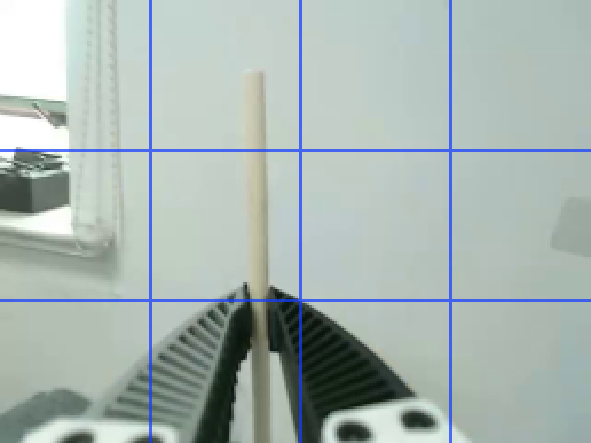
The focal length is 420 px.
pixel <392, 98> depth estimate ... 41.8 cm
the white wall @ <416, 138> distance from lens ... 42.5 cm
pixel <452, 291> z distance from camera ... 46.7 cm
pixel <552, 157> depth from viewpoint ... 41.0 cm
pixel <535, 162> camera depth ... 41.4 cm
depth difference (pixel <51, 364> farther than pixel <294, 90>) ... 16.3 cm
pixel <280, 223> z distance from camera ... 47.4 cm
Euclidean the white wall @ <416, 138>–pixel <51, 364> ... 56.6 cm
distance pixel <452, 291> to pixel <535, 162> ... 15.7 cm
